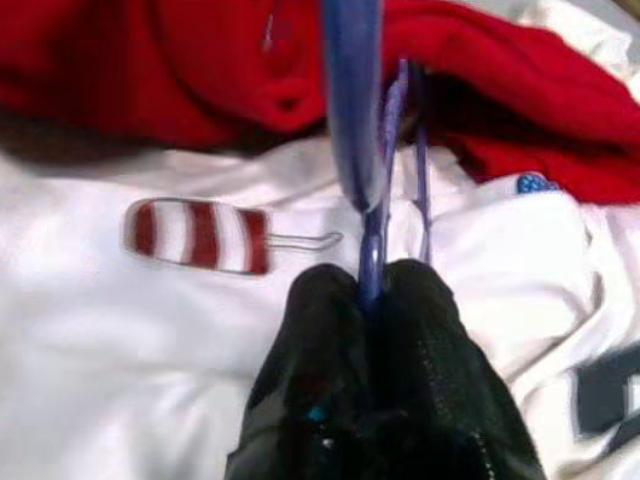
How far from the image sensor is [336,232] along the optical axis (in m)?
0.19

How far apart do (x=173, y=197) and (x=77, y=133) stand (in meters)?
0.05

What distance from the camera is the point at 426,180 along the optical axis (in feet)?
0.75

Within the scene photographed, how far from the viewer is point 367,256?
3.48 inches

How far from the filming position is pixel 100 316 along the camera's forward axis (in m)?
0.15

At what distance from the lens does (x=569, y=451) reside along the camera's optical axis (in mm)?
165

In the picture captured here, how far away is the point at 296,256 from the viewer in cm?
17.7

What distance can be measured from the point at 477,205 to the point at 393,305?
0.463ft

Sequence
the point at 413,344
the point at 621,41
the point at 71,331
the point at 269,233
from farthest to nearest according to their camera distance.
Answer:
the point at 621,41, the point at 269,233, the point at 71,331, the point at 413,344

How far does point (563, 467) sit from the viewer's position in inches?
6.37

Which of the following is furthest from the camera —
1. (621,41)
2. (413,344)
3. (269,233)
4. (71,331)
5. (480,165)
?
(621,41)

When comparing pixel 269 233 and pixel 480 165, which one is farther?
pixel 480 165

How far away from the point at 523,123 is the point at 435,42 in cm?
6.8

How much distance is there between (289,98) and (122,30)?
6.6 centimetres

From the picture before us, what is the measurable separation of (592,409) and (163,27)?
19.9 centimetres

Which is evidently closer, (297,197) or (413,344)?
(413,344)

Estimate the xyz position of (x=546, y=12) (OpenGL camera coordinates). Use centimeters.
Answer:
(19.4, 19.5, -42.3)

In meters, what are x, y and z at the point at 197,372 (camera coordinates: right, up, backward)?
(-0.037, -0.039, -0.148)

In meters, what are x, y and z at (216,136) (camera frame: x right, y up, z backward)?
(-0.043, 0.043, -0.210)

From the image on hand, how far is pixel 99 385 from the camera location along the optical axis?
0.14 meters

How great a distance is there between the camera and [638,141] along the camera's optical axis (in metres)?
0.24

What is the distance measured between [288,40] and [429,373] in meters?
0.17

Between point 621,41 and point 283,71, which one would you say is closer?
point 283,71
